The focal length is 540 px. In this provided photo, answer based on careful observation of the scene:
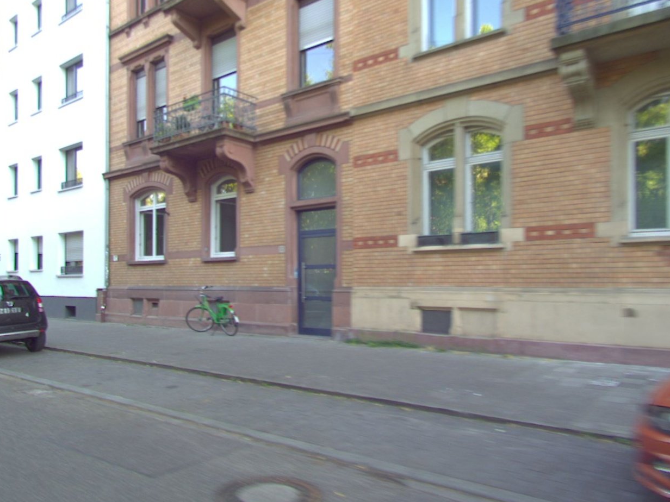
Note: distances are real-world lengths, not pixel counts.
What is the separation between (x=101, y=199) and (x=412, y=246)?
11.2m

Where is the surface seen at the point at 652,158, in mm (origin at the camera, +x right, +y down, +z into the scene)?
(4949, -1403, 9079)

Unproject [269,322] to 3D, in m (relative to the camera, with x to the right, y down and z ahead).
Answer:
(-1.53, 1.64, 12.52)

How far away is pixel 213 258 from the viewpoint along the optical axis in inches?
540

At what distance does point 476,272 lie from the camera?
9.81 metres

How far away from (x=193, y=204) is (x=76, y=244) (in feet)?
21.9

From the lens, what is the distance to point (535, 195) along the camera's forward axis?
9268 mm

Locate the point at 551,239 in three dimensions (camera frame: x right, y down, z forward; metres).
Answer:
(3.47, -0.17, 9.11)

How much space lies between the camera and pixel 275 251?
1261 cm

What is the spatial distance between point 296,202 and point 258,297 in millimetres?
2396

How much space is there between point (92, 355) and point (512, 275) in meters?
7.98

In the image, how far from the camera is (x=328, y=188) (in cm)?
1319

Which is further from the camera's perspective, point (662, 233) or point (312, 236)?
point (312, 236)

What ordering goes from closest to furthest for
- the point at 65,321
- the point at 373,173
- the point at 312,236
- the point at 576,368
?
1. the point at 576,368
2. the point at 373,173
3. the point at 312,236
4. the point at 65,321

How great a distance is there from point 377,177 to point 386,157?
42cm

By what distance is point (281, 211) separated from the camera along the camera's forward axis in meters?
12.6

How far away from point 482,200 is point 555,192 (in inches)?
65.1

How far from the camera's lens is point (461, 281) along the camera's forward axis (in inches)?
393

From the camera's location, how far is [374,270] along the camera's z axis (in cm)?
1103

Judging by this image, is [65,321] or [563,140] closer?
[563,140]

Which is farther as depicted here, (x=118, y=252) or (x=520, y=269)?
(x=118, y=252)

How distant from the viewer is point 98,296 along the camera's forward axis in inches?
668

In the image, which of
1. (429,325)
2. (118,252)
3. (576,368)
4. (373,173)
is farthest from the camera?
(118,252)
